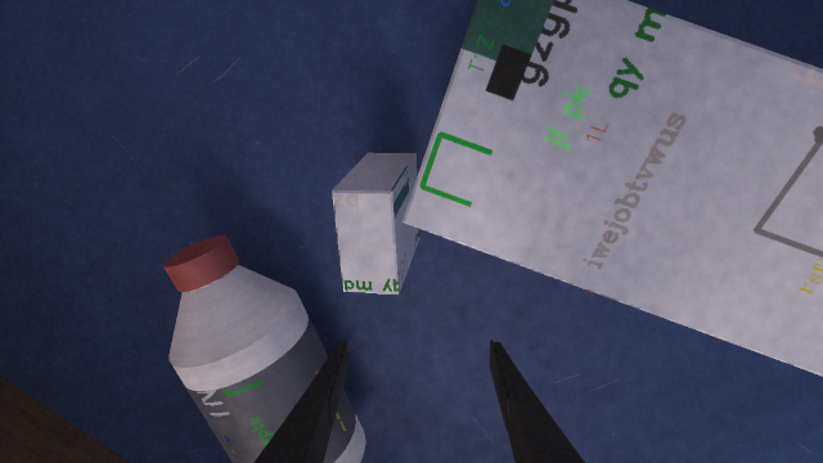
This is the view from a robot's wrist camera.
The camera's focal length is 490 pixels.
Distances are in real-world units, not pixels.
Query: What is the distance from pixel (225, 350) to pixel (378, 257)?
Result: 8.3 centimeters
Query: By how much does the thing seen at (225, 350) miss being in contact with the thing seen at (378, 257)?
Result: 4.2 centimeters
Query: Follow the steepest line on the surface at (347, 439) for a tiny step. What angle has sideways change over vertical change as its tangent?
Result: 9°
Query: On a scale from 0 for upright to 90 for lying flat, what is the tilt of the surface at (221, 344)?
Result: 48°
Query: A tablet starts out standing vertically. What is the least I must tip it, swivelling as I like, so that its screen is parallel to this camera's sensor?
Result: 64°
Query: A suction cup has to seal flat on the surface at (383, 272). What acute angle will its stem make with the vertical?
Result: 0°
